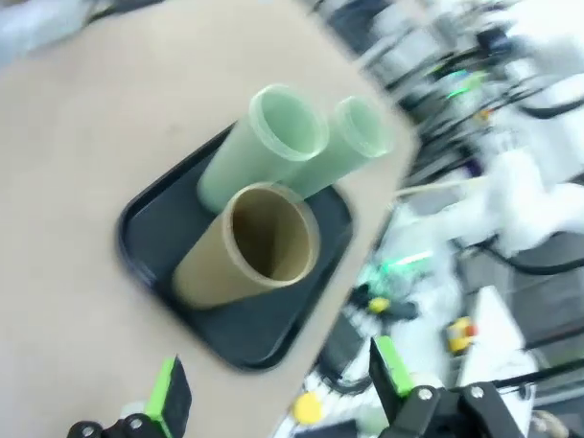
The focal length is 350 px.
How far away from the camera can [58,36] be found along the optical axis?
1.216 feet

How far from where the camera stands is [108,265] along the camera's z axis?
1.094 feet

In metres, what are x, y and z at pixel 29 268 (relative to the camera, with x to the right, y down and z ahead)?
(-0.264, 0.049, 0.277)

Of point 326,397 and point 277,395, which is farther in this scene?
point 326,397

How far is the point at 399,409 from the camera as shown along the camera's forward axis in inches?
3.83

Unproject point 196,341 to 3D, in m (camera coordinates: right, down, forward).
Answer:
(-0.107, 0.138, 0.364)

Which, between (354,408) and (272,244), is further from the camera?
(354,408)

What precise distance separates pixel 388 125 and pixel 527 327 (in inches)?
112.14

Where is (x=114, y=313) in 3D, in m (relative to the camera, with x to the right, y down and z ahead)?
(-0.184, 0.098, 0.320)

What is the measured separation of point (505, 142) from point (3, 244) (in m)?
2.55

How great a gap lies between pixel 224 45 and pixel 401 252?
2.077ft

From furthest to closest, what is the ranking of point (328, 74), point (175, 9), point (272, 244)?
point (328, 74) → point (175, 9) → point (272, 244)

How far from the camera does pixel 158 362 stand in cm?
32.8

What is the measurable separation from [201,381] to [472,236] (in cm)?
66.7

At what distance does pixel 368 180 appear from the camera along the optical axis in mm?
679

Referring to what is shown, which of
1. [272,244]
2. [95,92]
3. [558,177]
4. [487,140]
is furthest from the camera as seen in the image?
[487,140]

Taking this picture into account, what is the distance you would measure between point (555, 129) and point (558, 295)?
1.66m

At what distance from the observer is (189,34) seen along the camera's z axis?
52.3 cm

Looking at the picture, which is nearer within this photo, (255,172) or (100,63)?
(255,172)

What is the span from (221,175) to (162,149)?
102 mm

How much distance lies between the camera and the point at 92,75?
0.39 meters

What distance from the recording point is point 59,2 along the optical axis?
0.39 metres

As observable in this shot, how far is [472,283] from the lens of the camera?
3.474ft
